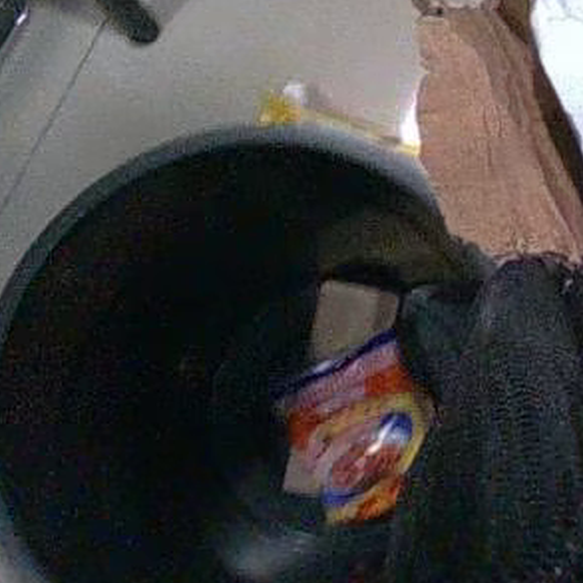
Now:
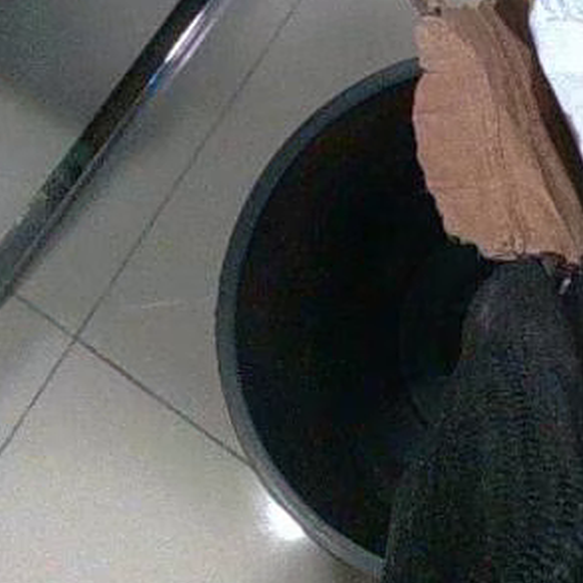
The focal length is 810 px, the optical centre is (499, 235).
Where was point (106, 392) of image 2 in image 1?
out of view
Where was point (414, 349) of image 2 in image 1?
[227, 439]
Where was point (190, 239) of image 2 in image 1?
out of view
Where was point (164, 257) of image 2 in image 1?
out of view
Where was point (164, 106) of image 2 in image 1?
out of view
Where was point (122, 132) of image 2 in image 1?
out of view
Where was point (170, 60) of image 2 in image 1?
out of view
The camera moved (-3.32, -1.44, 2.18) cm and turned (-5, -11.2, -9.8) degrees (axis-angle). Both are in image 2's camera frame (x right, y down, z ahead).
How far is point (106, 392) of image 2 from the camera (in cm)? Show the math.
Same point in image 1: out of view, so can't triangulate
Depth by eye ≈ 63.4 cm
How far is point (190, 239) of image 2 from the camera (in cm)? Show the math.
Same point in image 1: out of view, so can't triangulate
Depth by eye ≈ 64.6 cm
